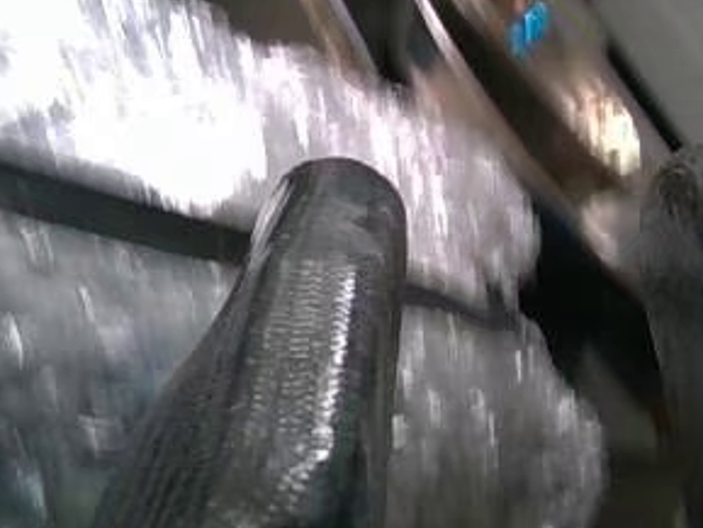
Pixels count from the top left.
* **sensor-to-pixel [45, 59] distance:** 145 mm
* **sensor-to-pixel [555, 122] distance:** 330 mm
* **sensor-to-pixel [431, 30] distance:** 331 mm
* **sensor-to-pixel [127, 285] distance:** 140 mm
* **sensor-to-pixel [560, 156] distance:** 342 mm
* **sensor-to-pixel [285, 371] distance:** 66 mm
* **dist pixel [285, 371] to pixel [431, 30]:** 282 mm
